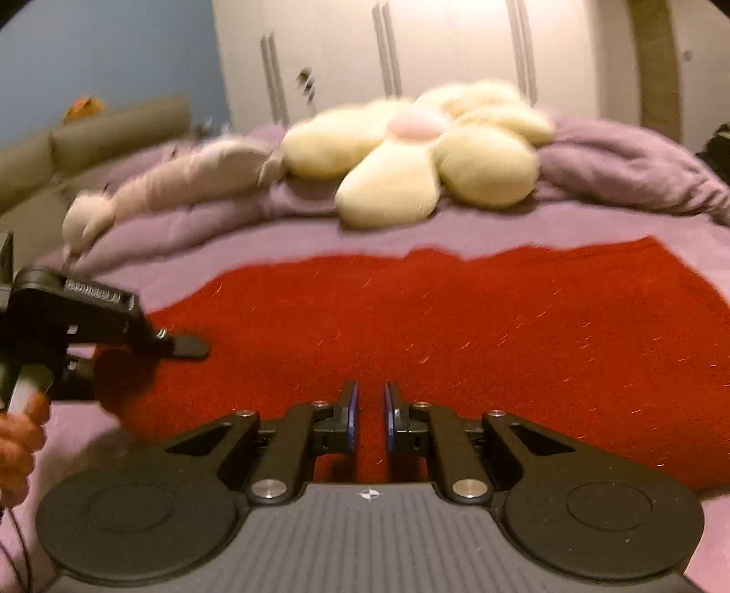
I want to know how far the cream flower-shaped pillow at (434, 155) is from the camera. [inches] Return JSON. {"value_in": 21.3}
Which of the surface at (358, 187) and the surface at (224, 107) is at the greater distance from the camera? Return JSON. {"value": "surface at (224, 107)"}
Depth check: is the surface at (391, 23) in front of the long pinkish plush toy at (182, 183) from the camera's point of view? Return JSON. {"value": false}
